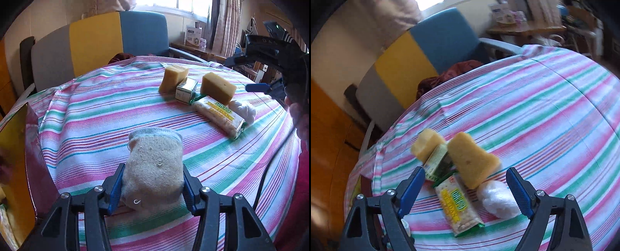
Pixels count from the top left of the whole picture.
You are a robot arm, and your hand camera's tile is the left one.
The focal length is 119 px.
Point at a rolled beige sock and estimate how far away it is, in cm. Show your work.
Location: (154, 164)
Opposite edges: (124, 167), (183, 172)
Size in the image = √((183 − 124)² + (172 − 167)²) = 59 px
Physical size ≈ 4.9 cm
Distance = focal length × physical size ÷ size in the image = 119 × 4.9 ÷ 59 = 9.9 cm
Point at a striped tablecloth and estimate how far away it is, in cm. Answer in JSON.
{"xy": [96, 119], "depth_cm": 17.9}
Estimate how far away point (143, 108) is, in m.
0.205
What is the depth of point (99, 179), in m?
0.114
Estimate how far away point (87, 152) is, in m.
0.136
